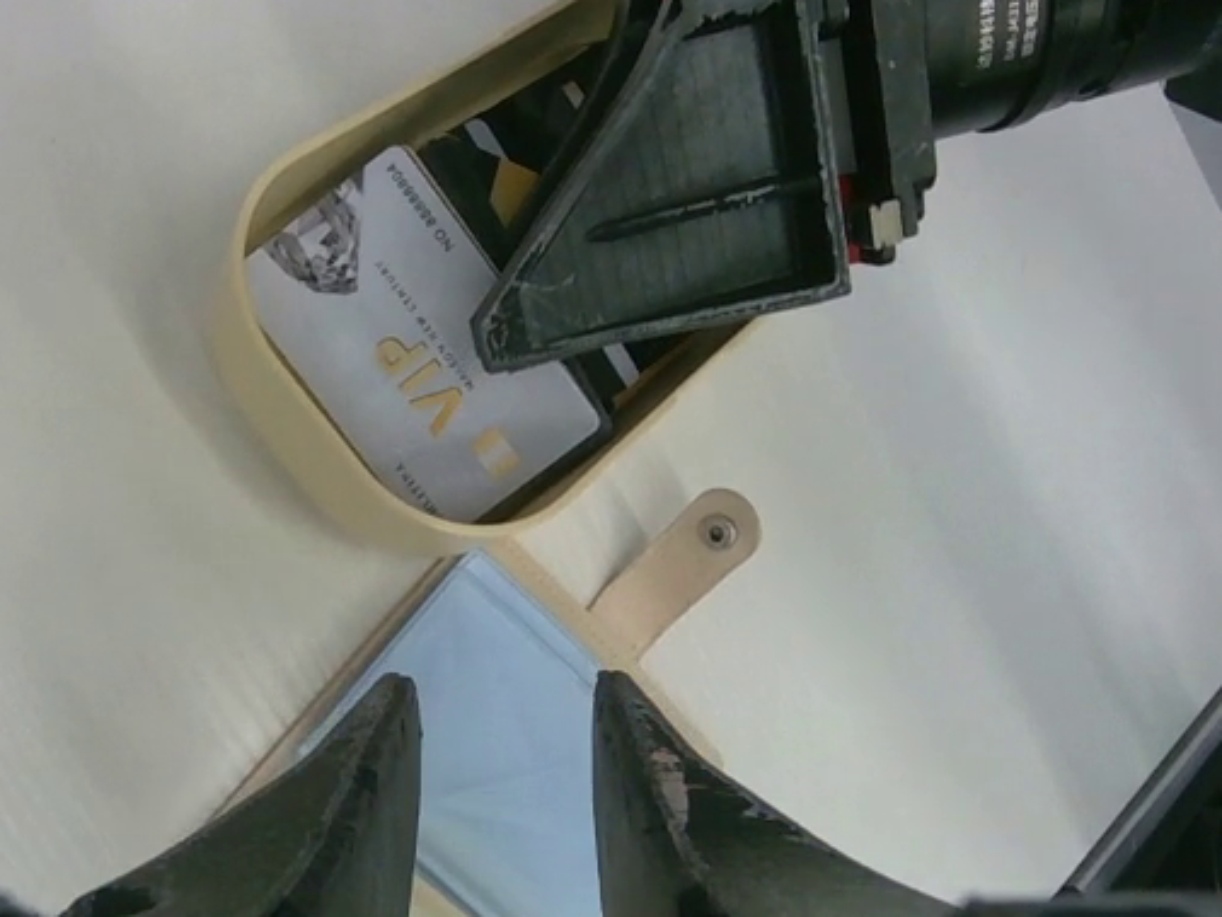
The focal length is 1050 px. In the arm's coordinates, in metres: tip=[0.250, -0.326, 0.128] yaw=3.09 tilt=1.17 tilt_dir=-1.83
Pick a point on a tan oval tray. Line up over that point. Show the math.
Tan oval tray: at (419, 100)
Where the gripper would land: (295, 749)
Gap right in the image ≈ 0.015 m
Gap up in the image ≈ 0.160 m
Image right, in the arm's axes = (cos(yaw), sin(yaw)) = (cos(3.09), sin(3.09)) = (-0.999, 0.052)
Image up, in the arm's axes = (-sin(yaw), cos(yaw)) = (-0.052, -0.999)
Move = gap right · image right + gap up · image up = 0.015 · (-0.999, 0.052) + 0.160 · (-0.052, -0.999) = (-0.023, -0.159) m
New position = tip + move = (0.250, -0.326) + (-0.023, -0.159) = (0.227, -0.485) m
Distance to move = √((-0.023)² + (-0.159)²) = 0.161 m
Lined up before moving (within 0.02 m)? 0.161 ≥ 0.02, so no
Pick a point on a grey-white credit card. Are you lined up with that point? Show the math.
Grey-white credit card: at (422, 349)
Where the gripper would land: (295, 749)
Gap right in the image ≈ 0.019 m
Gap up in the image ≈ 0.096 m
Image right, in the arm's axes = (cos(yaw), sin(yaw)) = (cos(3.09), sin(3.09)) = (-0.999, 0.052)
Image up, in the arm's axes = (-sin(yaw), cos(yaw)) = (-0.052, -0.999)
Move = gap right · image right + gap up · image up = 0.019 · (-0.999, 0.052) + 0.096 · (-0.052, -0.999) = (-0.024, -0.095) m
New position = tip + move = (0.250, -0.326) + (-0.024, -0.095) = (0.226, -0.421) m
Distance to move = √((-0.024)² + (-0.095)²) = 0.098 m
Lined up (within 0.02 m)? 0.098 ≥ 0.02, so no
